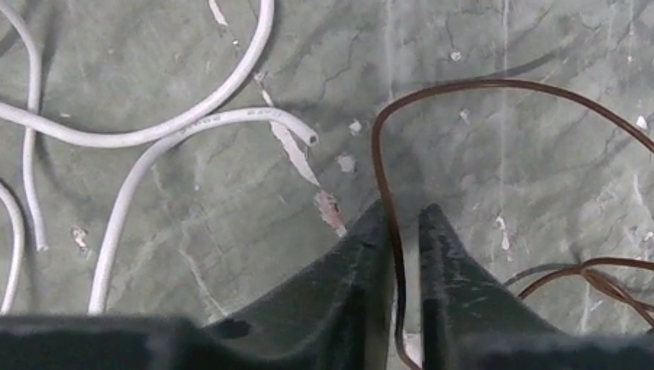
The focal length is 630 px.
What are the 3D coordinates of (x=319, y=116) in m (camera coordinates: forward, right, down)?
(0.143, -0.001, -0.015)

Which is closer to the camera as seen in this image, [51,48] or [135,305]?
[51,48]

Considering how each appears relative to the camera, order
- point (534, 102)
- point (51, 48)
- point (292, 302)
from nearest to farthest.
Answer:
1. point (292, 302)
2. point (51, 48)
3. point (534, 102)

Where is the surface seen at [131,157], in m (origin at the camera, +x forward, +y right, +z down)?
(0.139, -0.040, -0.006)

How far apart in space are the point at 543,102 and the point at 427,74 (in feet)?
0.11

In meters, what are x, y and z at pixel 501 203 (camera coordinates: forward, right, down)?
(0.159, 0.045, 0.005)

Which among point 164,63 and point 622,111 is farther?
point 622,111

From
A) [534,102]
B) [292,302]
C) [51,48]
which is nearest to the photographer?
[292,302]

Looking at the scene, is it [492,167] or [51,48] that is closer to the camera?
[51,48]

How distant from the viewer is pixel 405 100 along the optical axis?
14.3cm

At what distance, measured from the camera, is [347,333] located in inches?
3.11

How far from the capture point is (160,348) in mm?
36

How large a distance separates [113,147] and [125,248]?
0.03 metres

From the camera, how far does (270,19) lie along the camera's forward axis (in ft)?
0.43

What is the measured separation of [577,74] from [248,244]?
0.298ft

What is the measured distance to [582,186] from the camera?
0.531 ft

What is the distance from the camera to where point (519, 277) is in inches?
6.64

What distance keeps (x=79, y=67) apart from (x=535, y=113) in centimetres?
10.3

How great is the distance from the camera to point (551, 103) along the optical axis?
5.96 inches

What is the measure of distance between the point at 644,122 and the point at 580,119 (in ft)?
0.07

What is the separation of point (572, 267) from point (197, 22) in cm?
11.7

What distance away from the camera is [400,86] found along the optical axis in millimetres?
143

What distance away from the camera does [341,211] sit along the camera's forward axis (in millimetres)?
152
